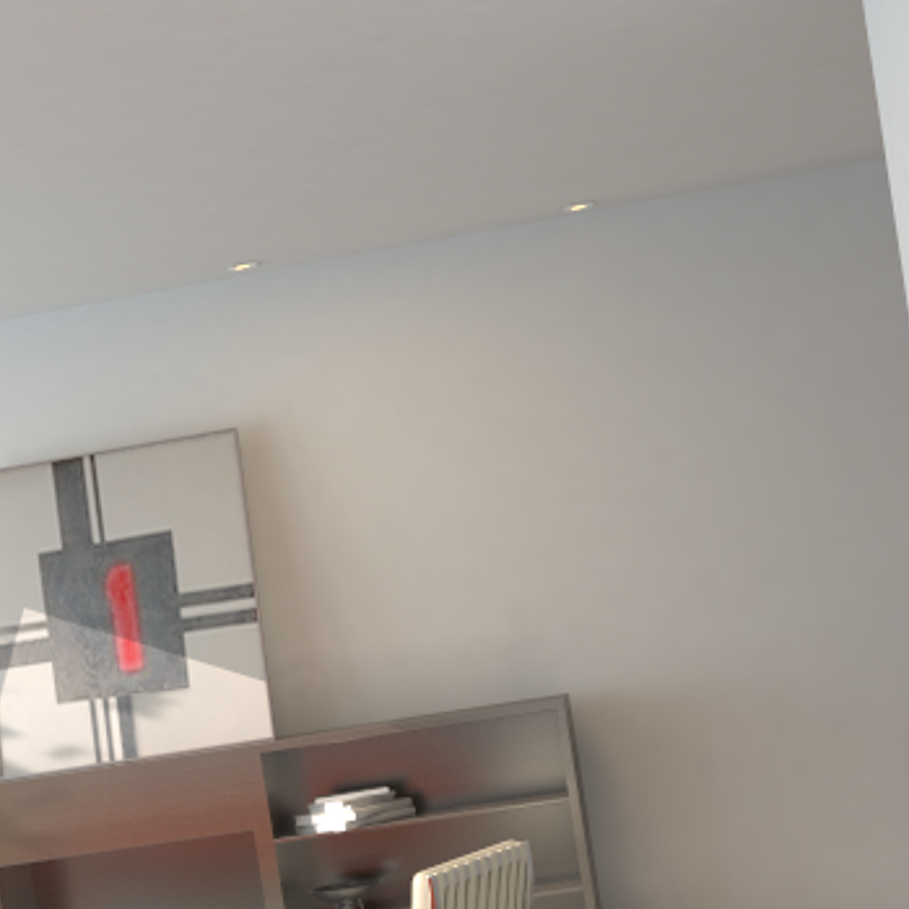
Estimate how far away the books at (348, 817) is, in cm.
947.8
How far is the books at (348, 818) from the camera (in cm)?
947.9
